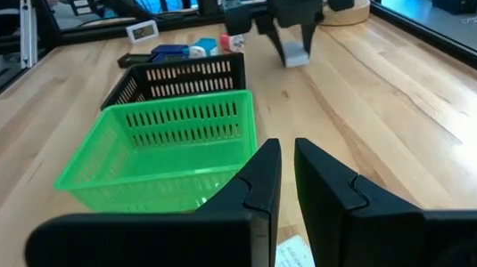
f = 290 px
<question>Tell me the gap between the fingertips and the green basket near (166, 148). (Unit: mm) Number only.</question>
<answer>245</answer>
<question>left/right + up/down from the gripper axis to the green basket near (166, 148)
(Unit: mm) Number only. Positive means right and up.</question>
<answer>[-120, -101]</answer>
